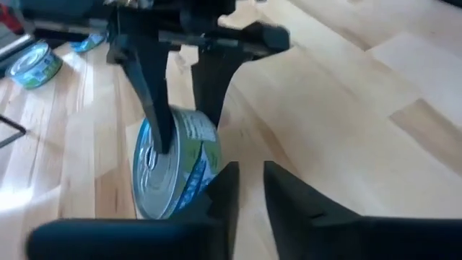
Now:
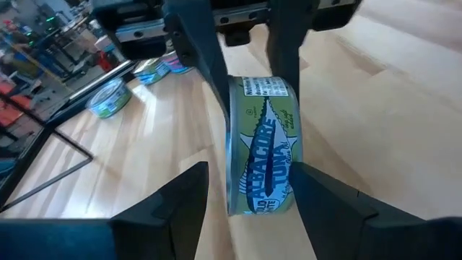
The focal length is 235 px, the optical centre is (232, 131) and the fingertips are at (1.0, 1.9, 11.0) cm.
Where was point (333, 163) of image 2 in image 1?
[260, 132]
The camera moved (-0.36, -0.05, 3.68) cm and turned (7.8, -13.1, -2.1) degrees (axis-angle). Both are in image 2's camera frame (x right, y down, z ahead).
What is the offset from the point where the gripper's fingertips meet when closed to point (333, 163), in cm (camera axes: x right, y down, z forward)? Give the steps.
Same point in image 1: (260, 132)
Lens distortion: too large to triangulate
Depth by eye ≈ 17.1 cm
Right of the camera = (x − centre x) × depth ÷ focal length = (333 − 232) × 17.1 ÷ 235 = 7.3 cm
Down from the camera = (y − centre y) × depth ÷ focal length = (163 − 131) × 17.1 ÷ 235 = 2.3 cm
From the fingertips = (right, down, depth) − fingertips = (7.3, 2.3, 17.1) − (1.0, 1.9, 11.0) = (6.3, 0.4, 6.1) cm
Between the fingers? no
